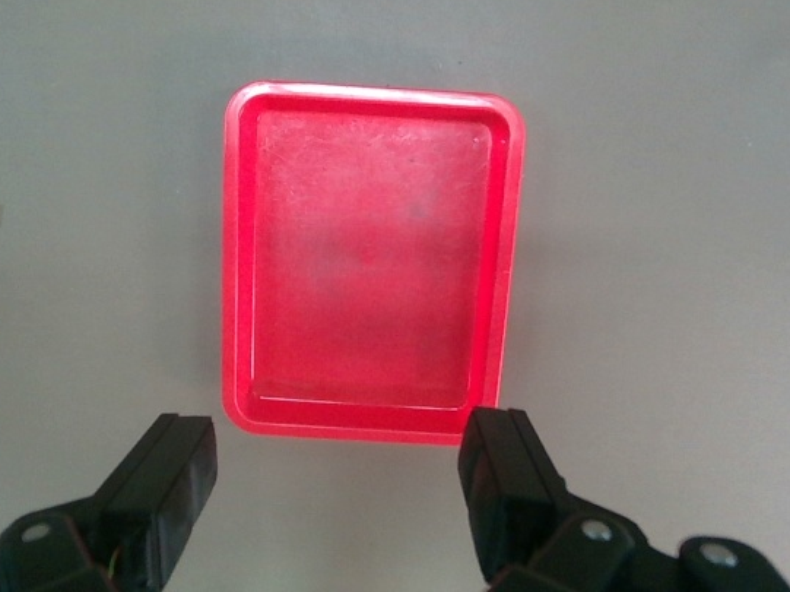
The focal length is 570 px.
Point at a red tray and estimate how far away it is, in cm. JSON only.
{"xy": [370, 198], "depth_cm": 53.2}
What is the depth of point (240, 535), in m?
0.600
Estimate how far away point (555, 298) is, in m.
0.548
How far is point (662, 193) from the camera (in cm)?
52.9
